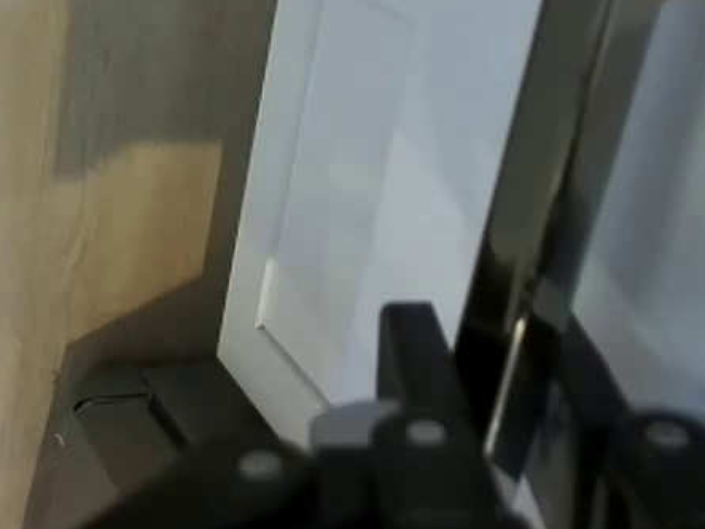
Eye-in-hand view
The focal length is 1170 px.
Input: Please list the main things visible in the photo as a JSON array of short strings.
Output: ["white panelled door", "black gripper", "wooden surface", "dark shiny vertical surface"]
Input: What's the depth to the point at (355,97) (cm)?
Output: 74.5
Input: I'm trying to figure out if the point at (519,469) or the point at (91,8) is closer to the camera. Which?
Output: point at (519,469)
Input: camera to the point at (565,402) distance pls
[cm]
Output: 14.2
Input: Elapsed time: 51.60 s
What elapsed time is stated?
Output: The stated elapsed time is 51.60 s.
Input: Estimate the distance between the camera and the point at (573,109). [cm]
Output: 14.0
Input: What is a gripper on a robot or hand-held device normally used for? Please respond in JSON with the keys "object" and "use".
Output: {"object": "gripper", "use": "grasping and holding objects"}
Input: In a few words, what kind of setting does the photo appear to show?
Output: An indoor area with cabinetry
